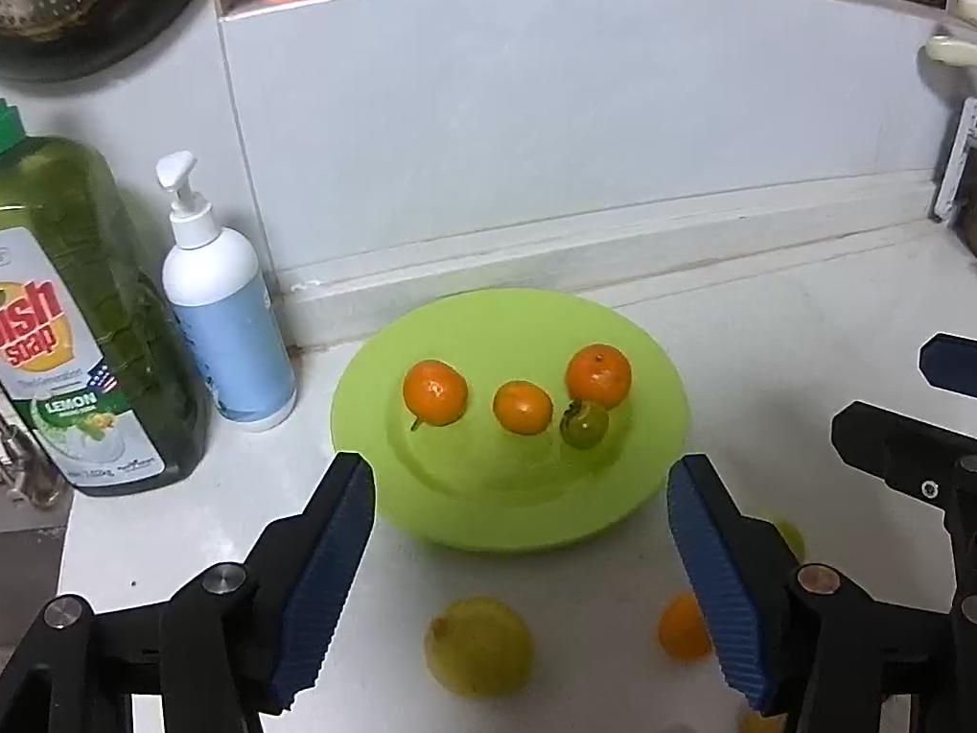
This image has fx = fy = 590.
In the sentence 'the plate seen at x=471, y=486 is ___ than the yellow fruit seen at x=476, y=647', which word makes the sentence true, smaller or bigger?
Bigger
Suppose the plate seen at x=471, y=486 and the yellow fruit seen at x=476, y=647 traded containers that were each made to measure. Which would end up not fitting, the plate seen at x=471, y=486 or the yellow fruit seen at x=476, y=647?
The plate
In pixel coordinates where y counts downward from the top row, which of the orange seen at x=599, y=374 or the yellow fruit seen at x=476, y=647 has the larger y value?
The yellow fruit
